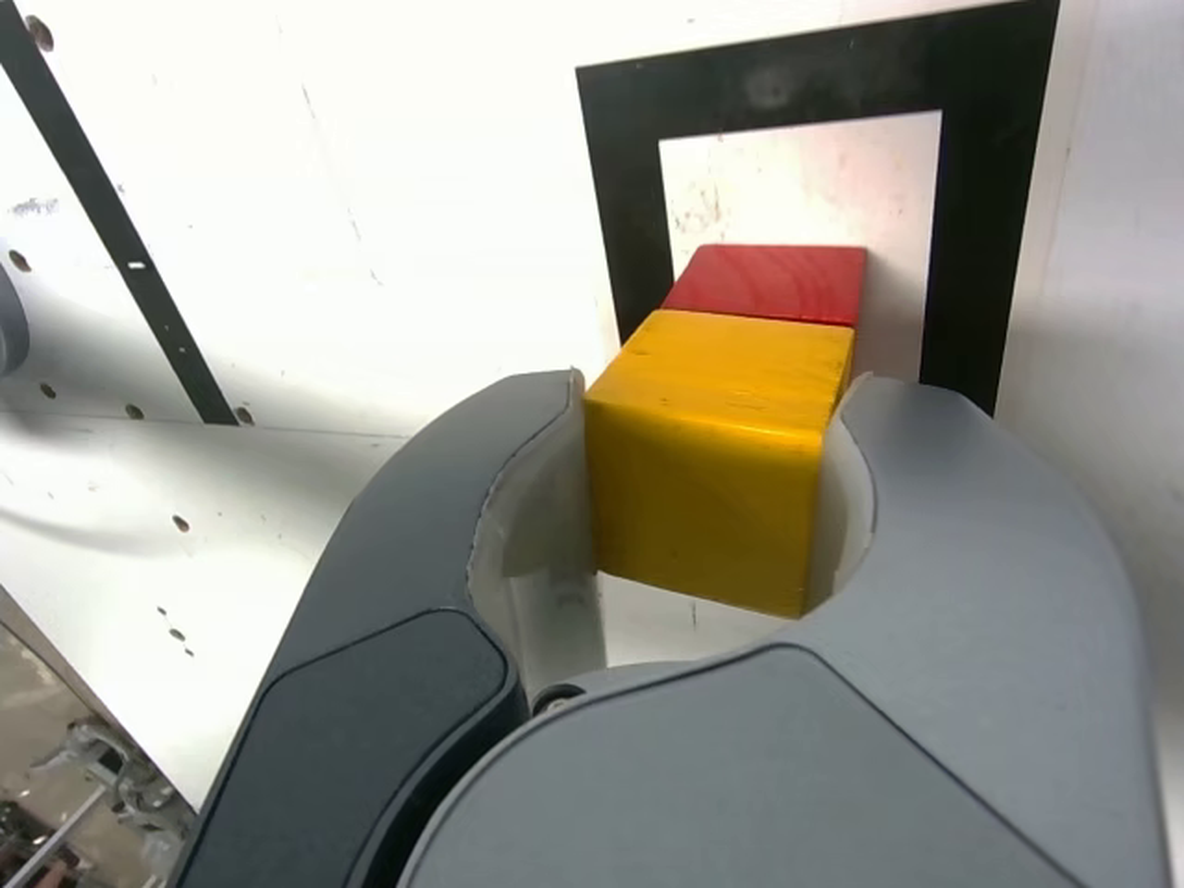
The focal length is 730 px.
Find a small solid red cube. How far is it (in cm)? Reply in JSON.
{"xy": [776, 282], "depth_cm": 15.9}
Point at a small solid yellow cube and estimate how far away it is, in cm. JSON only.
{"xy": [713, 454], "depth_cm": 11.1}
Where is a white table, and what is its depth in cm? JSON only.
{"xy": [372, 206], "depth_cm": 20.9}
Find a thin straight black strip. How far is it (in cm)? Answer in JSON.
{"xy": [121, 243], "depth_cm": 25.4}
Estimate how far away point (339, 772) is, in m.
0.063
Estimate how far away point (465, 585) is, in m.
0.079
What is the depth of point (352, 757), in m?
0.064
